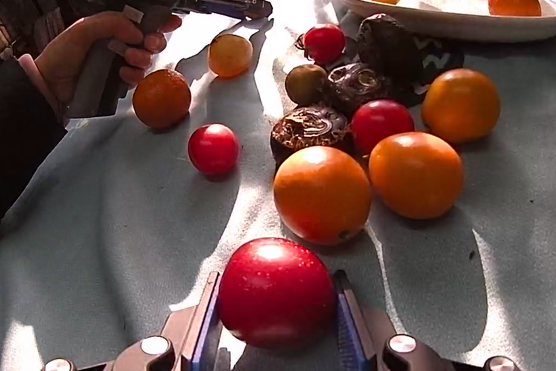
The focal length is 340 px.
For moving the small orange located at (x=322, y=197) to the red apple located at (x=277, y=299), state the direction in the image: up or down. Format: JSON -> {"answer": "down"}
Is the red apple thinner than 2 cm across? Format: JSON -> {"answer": false}
